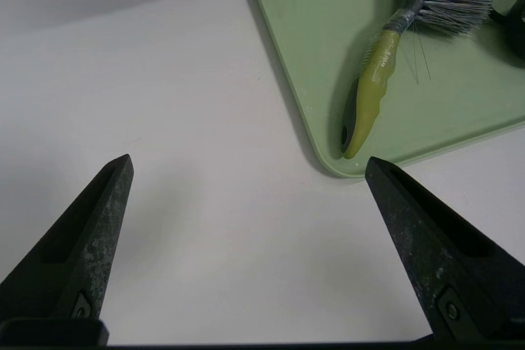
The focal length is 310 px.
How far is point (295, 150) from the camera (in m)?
0.28
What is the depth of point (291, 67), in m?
0.29
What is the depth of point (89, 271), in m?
0.08
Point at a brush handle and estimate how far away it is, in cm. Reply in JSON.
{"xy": [376, 73], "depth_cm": 26.4}
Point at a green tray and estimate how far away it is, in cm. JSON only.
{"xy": [444, 112], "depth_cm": 29.2}
